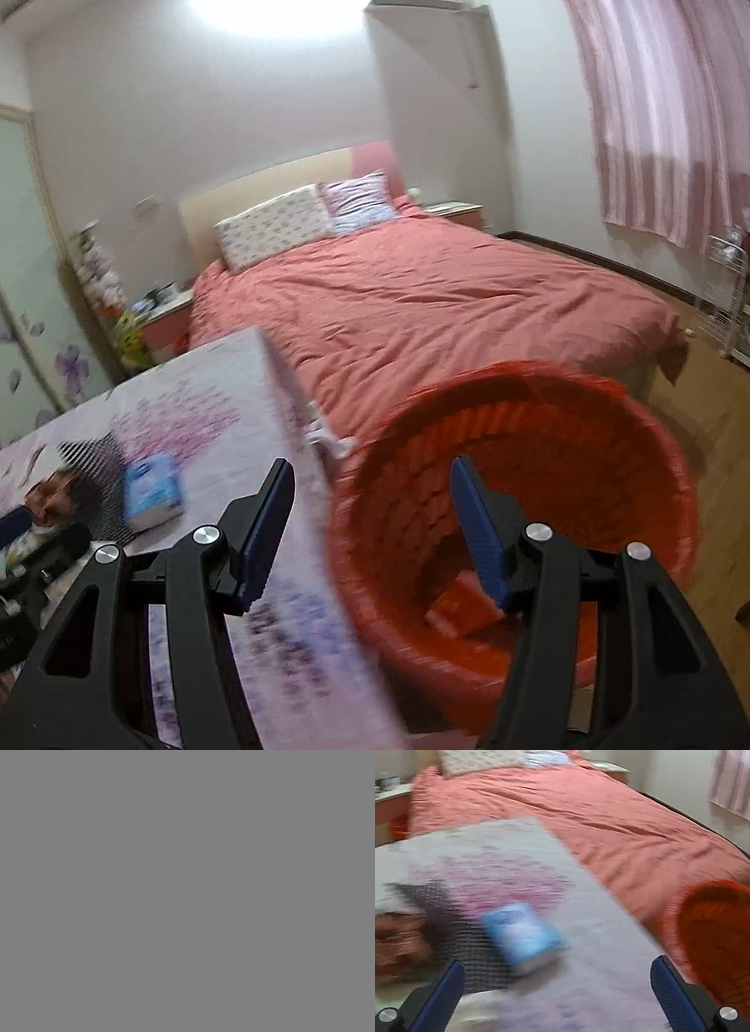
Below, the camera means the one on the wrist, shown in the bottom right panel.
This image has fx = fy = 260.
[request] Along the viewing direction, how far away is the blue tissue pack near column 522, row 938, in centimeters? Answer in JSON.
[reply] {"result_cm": 22.6}
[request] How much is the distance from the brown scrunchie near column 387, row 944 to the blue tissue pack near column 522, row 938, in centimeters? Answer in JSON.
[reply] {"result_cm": 11.7}
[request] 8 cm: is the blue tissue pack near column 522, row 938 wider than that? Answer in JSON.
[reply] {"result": false}
